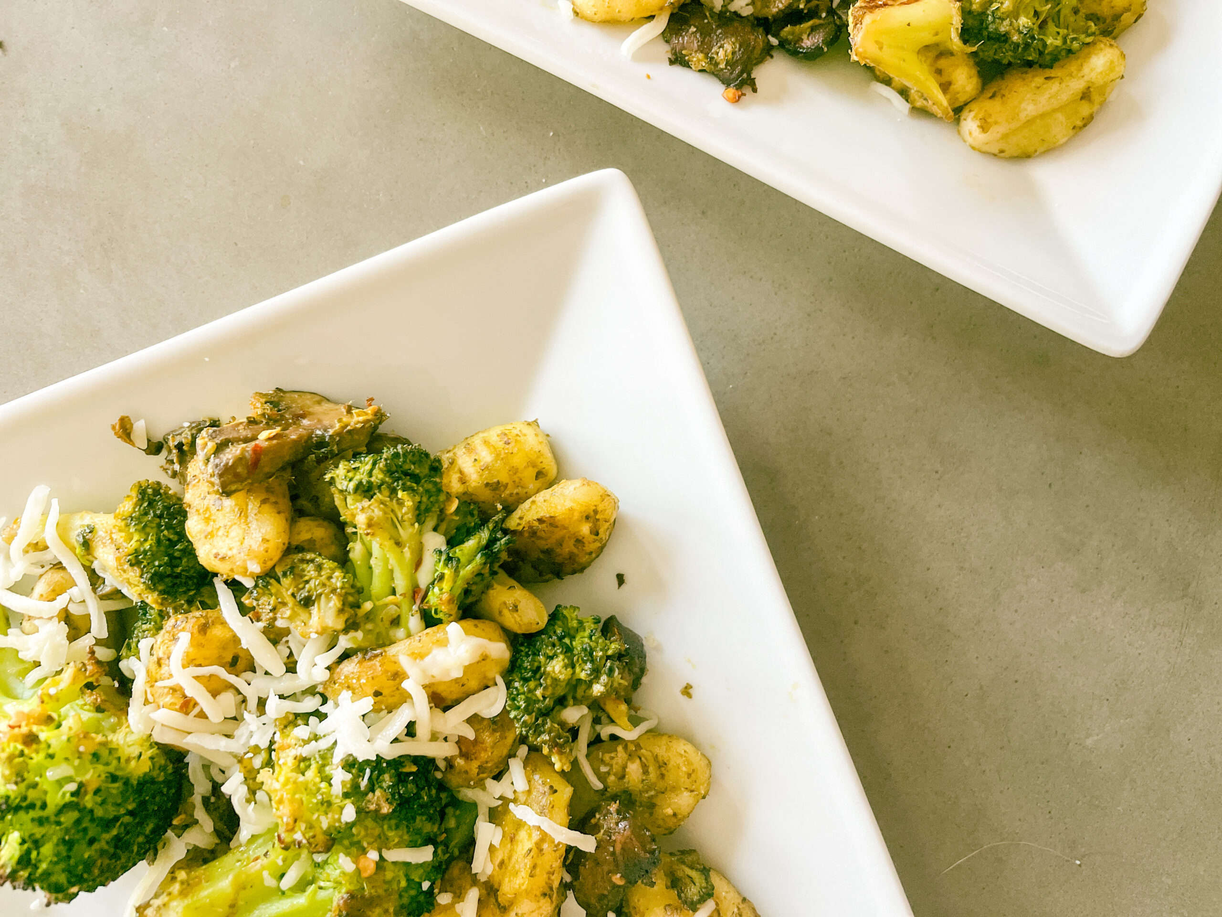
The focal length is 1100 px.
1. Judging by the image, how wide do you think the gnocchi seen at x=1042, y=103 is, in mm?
Looks like 16 mm.
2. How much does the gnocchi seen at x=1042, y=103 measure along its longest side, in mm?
My estimate is 34 mm.
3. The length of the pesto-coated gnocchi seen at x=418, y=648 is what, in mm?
That's around 33 mm.
